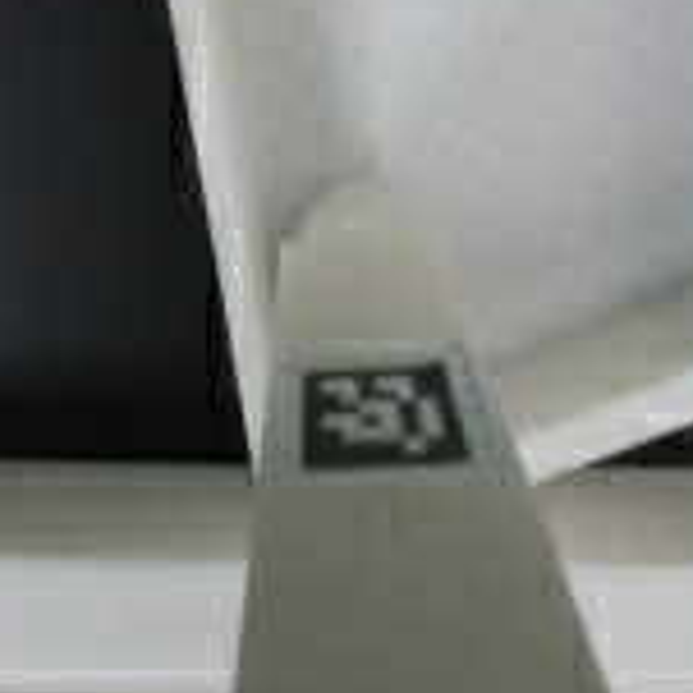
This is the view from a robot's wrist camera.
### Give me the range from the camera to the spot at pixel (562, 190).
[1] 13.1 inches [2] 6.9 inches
2

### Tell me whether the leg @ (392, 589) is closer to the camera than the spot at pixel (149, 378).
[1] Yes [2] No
1

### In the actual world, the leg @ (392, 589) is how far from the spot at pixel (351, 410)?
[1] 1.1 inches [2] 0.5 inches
1

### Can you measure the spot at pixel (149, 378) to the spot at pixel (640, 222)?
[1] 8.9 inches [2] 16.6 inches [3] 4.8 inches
3

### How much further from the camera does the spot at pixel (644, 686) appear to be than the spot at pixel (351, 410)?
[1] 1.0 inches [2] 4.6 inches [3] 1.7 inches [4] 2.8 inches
4

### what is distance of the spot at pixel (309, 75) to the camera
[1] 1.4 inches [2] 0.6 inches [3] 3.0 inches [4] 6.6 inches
4

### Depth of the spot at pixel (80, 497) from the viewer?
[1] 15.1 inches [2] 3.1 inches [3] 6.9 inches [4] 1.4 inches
3

